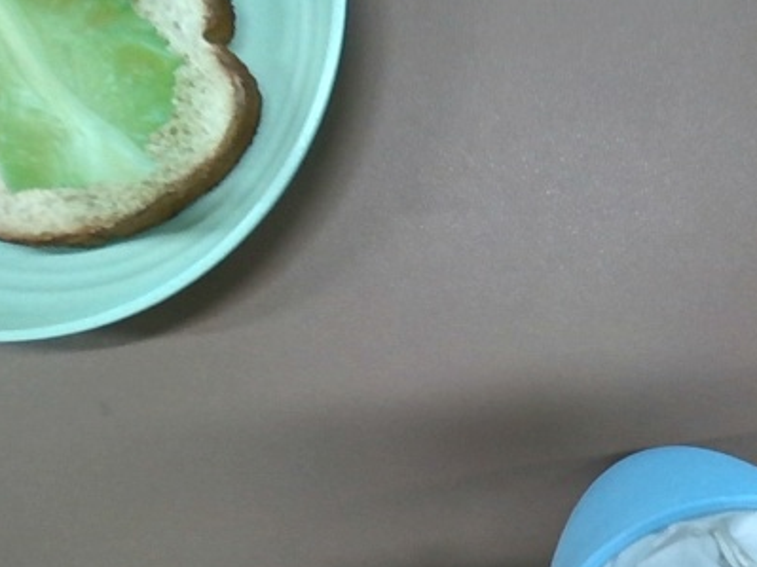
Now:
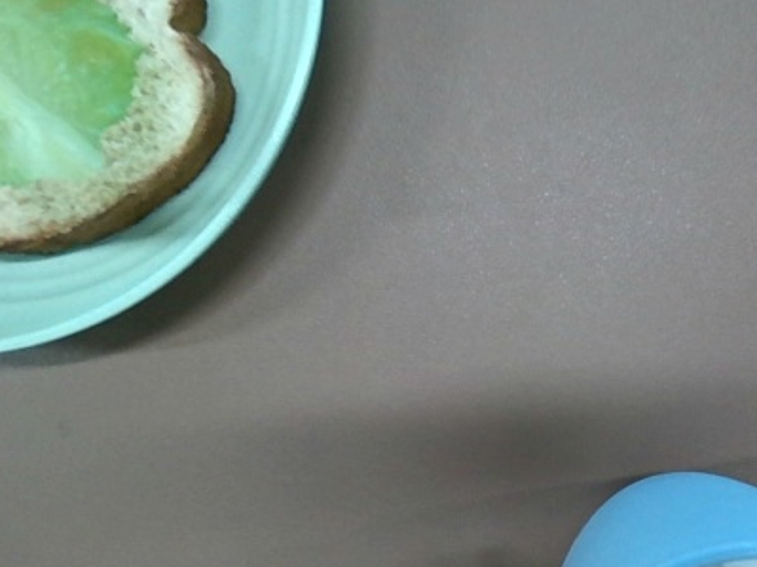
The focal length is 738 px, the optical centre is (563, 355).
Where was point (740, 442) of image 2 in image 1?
[726, 420]
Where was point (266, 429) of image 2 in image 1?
[290, 408]
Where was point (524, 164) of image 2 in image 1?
[528, 164]
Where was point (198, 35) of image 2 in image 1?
[227, 45]
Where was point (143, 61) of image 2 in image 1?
[179, 71]
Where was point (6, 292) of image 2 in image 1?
[53, 282]
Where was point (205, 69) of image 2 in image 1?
[236, 77]
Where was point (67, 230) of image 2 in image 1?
[110, 225]
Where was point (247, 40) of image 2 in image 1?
[272, 50]
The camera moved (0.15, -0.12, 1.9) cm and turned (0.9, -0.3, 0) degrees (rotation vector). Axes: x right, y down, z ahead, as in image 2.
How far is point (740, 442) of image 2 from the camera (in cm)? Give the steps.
Match in image 1: (726, 420)
Lens distortion: small
Without the rotation = (726, 420) rotated by (-0.9, 0.3, 0) degrees = (730, 432)
Parallax in x = 730 − 740 = -10 px
Pixels from centre = 730 − 563 = 167 px
Depth = (focal length × move right − pixels from centre × move ahead) / parallax = (738 × 0.15 − 167 × 1.9) / (-10) = (110.7 − 317.3) / (-10) = -206.6 / (-10) = 20.7 cm
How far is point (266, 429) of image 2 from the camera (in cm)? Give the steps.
Match in image 1: (290, 408)
Lens distortion: small
Without the rotation = (290, 408) rotated by (-0.9, 0.3, 0) degrees = (294, 420)
Parallax in x = 294 − 266 = 28 px
Pixels from centre = 294 − 563 = -269 px
Depth = (focal length × move right − pixels from centre × move ahead) / parallax = (738 × 0.15 − (-269) × 1.9) / 28 = (110.7 − (-511.1)) / 28 = 621.8 / 28 = 22.2 cm
